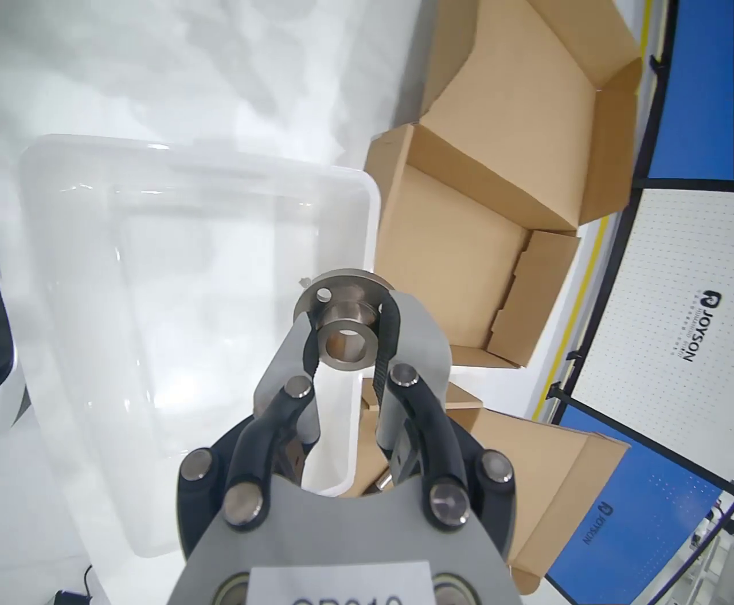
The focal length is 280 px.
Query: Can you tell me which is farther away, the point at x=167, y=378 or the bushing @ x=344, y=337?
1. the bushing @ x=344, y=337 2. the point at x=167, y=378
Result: 2
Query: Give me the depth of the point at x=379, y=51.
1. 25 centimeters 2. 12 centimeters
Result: 1
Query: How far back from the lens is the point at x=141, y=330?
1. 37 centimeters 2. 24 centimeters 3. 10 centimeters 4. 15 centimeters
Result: 2
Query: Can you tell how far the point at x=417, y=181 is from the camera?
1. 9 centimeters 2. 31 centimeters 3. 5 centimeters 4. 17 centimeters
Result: 2
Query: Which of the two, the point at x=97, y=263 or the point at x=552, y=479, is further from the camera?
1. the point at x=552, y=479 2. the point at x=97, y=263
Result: 1
